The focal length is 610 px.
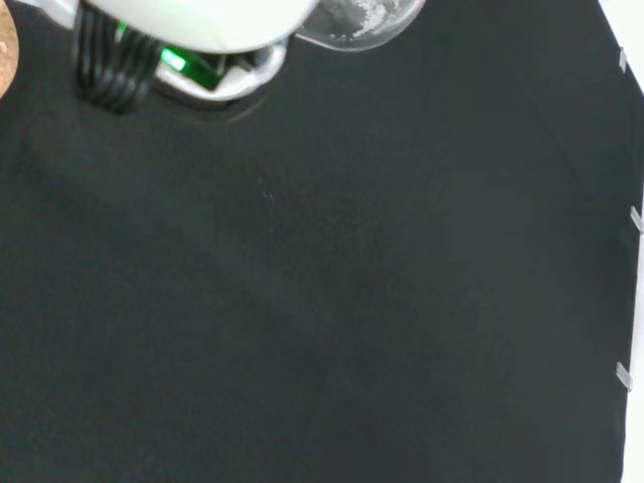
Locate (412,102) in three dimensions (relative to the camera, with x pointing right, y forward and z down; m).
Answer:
(0.075, 0.531, -0.121)

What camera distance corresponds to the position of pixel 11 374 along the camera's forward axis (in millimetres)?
272

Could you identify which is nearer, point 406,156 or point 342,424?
point 342,424

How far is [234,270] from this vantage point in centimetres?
36.8

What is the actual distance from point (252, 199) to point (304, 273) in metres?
0.062

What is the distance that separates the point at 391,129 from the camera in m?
0.505

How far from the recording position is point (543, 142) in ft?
2.358

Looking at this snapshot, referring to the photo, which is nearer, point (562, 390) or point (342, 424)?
point (342, 424)

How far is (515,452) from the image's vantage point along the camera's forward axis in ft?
1.874

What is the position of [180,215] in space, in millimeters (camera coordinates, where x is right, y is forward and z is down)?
(-81, 346, -15)

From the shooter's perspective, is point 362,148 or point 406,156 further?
point 406,156

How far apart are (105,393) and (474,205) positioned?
0.392m

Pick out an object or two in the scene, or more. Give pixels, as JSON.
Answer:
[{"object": "weighing funnel", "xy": [359, 17]}]

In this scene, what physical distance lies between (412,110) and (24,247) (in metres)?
0.345

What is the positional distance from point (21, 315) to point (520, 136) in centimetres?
55.1

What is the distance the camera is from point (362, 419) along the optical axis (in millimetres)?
429

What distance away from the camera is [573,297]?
71.5cm

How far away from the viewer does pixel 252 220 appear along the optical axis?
0.383 meters
